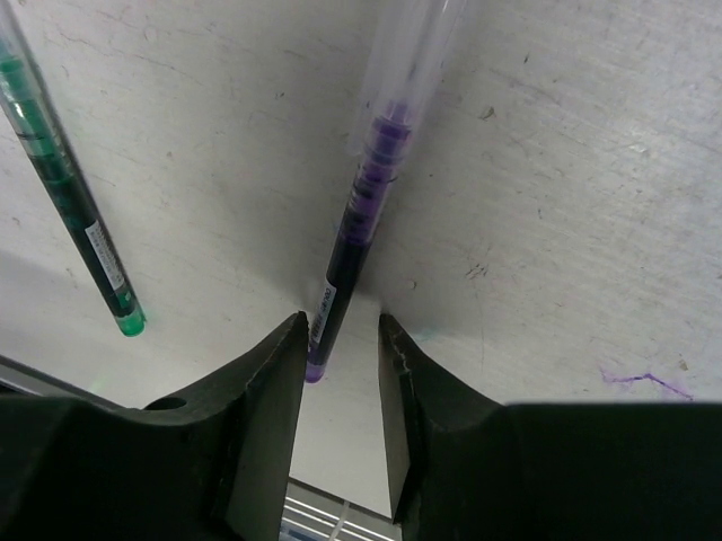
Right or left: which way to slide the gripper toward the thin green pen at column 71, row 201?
left
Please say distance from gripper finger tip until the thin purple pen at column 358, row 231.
44 mm
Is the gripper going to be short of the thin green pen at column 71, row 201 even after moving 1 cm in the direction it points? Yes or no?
yes
